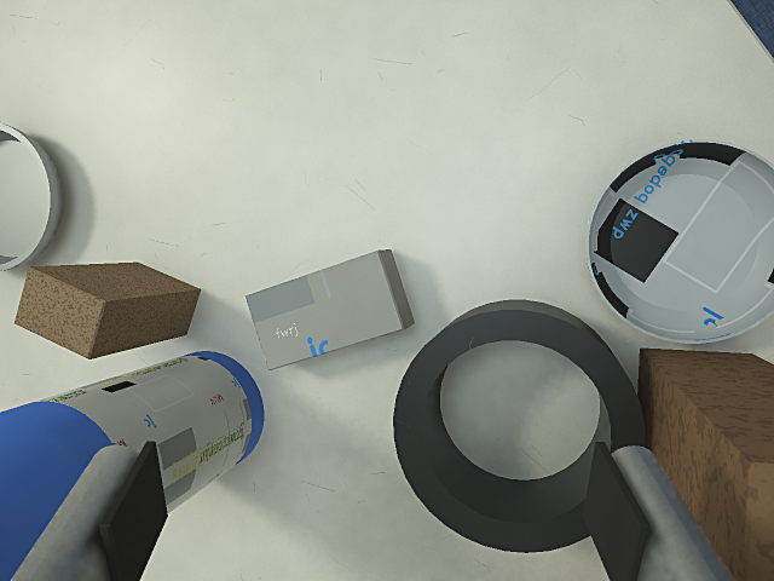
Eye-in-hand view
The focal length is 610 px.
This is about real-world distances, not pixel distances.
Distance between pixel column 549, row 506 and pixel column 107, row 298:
21.0 cm
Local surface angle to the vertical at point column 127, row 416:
0 degrees
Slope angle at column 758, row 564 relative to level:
0 degrees
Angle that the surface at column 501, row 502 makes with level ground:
90 degrees
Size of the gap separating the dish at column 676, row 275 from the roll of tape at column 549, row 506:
1.2 cm
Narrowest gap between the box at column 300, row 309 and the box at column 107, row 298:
3.8 cm
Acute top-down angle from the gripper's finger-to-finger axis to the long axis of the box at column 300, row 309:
19 degrees
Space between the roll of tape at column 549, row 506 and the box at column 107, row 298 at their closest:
12.7 cm
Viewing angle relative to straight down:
15 degrees
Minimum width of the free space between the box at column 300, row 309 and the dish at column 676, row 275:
8.5 cm
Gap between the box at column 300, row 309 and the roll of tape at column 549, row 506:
1.3 cm
